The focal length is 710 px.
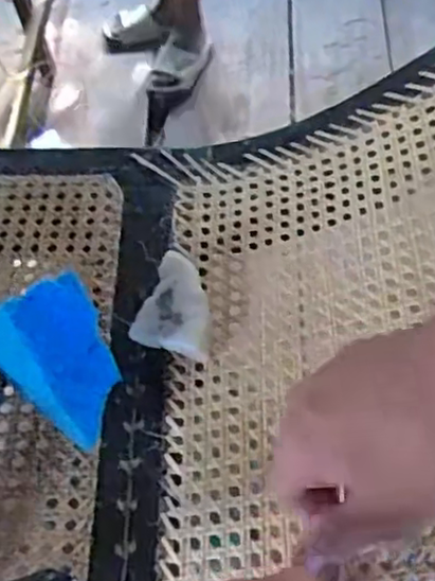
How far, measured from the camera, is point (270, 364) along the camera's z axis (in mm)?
456

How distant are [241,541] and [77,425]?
124 millimetres

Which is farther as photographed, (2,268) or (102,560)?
(2,268)

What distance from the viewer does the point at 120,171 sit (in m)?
0.583

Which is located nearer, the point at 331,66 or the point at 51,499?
the point at 51,499

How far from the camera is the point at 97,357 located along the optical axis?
0.481m

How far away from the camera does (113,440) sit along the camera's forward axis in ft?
1.535

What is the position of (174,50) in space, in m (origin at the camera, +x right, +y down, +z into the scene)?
(-0.103, -0.570, 1.683)

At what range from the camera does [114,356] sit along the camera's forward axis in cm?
49.7

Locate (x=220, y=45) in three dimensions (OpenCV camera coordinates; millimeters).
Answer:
(8, -599, 1720)

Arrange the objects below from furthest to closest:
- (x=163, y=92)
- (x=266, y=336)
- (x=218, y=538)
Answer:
(x=163, y=92), (x=266, y=336), (x=218, y=538)

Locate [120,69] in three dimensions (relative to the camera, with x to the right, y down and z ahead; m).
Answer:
(-0.235, -0.535, 1.724)

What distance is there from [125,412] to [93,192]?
7.44 inches

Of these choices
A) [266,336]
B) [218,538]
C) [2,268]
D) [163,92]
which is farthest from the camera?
[163,92]

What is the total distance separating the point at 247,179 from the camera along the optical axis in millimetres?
562

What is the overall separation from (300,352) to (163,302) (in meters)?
0.103

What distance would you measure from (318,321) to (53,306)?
0.168m

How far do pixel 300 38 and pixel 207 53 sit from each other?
231mm

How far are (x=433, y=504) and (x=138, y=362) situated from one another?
242 mm

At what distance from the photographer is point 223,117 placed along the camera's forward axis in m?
1.721

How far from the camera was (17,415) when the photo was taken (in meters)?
0.476

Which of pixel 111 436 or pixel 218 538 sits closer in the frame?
pixel 218 538

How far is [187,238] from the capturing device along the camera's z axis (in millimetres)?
543
